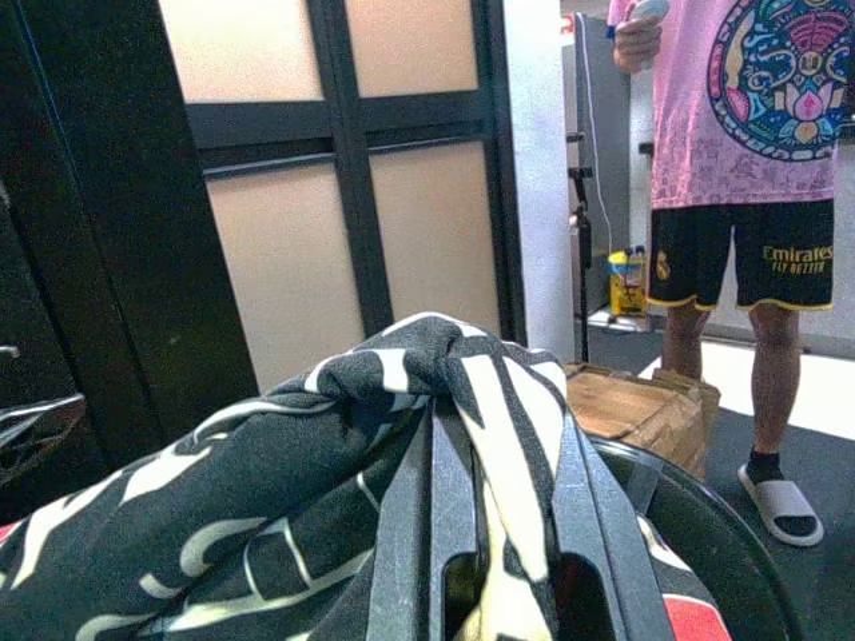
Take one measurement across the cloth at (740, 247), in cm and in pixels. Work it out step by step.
Actual span ≈ 21.9 cm
Edges: (740, 205), (742, 307)
Apparent span = √((742 - 740)² + (307 - 205)²) = 102 px
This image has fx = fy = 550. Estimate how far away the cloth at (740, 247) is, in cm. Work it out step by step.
Distance = focal length × actual span / apparent span = 550 × 21.9 / 102 = 118.1 cm
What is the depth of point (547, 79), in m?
1.145
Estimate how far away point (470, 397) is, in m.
0.082
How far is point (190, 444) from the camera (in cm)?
12.0
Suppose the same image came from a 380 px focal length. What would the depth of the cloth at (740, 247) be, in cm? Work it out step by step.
Distance = focal length × actual span / apparent span = 380 × 21.9 / 102 = 81.6 cm
